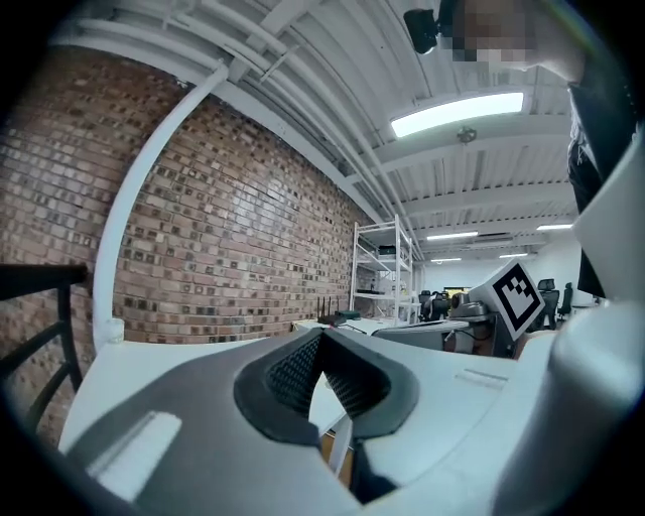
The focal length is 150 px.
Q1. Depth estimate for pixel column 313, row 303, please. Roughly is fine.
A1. 147 cm

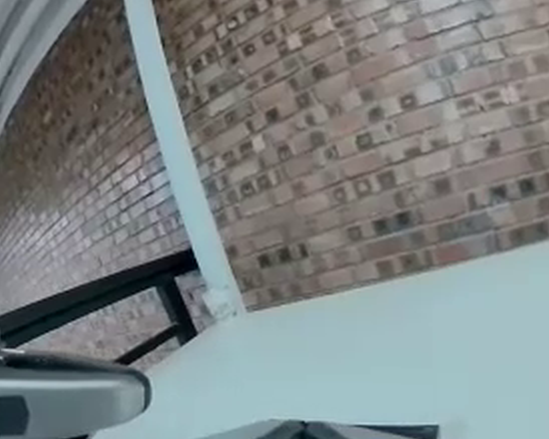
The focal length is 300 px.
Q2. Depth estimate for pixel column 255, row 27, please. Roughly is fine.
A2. 94 cm

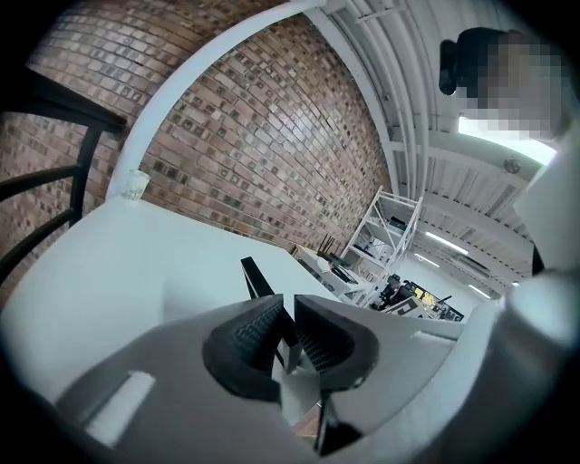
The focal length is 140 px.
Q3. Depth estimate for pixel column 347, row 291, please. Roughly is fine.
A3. 82 cm

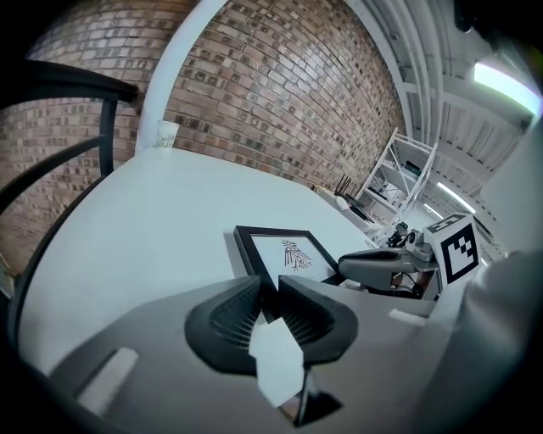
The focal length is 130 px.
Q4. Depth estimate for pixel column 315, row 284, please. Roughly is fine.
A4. 9 cm

